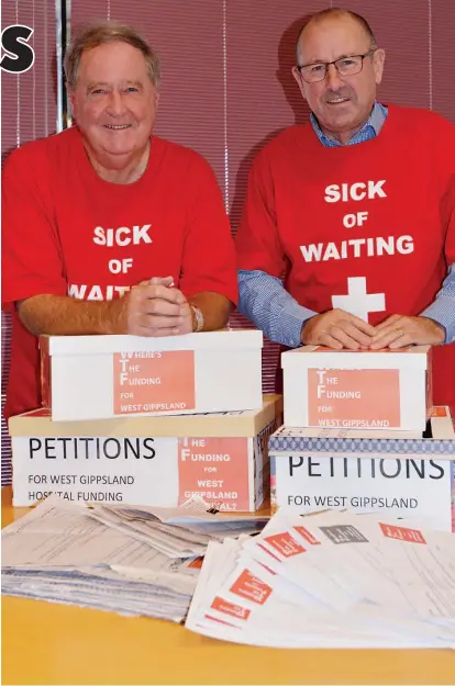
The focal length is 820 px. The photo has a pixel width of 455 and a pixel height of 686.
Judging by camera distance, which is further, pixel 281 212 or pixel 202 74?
pixel 202 74

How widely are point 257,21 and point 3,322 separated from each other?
60.5 inches

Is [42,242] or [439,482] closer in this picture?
[439,482]

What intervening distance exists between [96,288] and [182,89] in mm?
1733

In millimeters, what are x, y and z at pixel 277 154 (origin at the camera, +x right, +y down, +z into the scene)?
(119, -451, 1945)

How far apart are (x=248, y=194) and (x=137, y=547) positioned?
1.10 meters

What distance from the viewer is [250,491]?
4.31ft

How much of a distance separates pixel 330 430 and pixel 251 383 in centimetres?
17

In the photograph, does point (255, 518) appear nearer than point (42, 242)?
Yes

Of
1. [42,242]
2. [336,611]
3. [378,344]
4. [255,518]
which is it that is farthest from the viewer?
[42,242]

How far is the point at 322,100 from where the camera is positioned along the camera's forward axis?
181 cm

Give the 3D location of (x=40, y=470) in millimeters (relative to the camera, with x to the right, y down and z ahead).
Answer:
(-315, 214, 1371)

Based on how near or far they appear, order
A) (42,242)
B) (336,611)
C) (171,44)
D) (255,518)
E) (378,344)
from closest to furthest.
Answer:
(336,611), (255,518), (378,344), (42,242), (171,44)

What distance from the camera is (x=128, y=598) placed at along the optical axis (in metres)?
0.97

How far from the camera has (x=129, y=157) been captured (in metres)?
1.72

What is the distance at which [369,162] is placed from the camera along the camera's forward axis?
1864 mm

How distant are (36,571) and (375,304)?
106 centimetres

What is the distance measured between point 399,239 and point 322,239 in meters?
0.17

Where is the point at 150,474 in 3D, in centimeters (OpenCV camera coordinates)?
(-13, 22, 134)

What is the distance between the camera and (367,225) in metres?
1.83

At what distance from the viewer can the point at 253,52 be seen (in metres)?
3.22

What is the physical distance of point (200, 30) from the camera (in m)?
3.18

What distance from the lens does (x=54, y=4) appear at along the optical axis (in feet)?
10.00
